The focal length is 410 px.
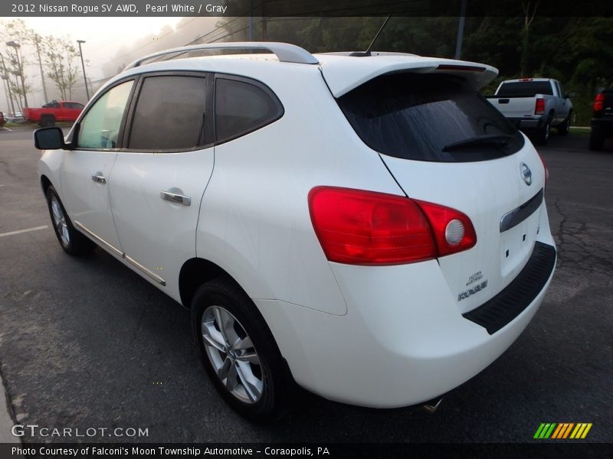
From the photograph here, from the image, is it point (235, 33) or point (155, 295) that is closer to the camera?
point (155, 295)

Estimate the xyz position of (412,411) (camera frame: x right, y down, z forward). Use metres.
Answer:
(0.55, 0.94, 2.14)

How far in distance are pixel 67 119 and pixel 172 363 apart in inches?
1277

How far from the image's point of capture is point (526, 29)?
90.7 ft

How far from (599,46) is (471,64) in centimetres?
2962

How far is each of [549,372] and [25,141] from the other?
21.0 metres

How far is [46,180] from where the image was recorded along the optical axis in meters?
4.21

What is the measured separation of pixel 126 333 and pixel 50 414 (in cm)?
75

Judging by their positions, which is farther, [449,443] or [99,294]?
[99,294]

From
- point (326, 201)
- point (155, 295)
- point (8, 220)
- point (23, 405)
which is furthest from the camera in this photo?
point (8, 220)

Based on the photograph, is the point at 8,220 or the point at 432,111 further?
the point at 8,220

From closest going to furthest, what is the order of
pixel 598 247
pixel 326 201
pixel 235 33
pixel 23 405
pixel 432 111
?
pixel 326 201 → pixel 432 111 → pixel 23 405 → pixel 598 247 → pixel 235 33

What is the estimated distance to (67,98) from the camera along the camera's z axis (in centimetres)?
5862

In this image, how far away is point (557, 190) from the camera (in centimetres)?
650

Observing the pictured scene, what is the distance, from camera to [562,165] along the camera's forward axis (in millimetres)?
8758

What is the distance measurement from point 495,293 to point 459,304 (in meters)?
0.32

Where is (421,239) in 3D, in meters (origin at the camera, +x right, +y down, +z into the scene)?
(0.40, 0.04, 1.44)

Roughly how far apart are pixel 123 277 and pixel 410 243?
3038 millimetres

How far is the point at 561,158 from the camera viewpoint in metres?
9.72

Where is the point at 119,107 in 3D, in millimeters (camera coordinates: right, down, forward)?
(-1311, -855, 2902)

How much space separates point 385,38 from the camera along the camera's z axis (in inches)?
1323

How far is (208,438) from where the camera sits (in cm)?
197

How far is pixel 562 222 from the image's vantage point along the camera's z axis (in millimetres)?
4949
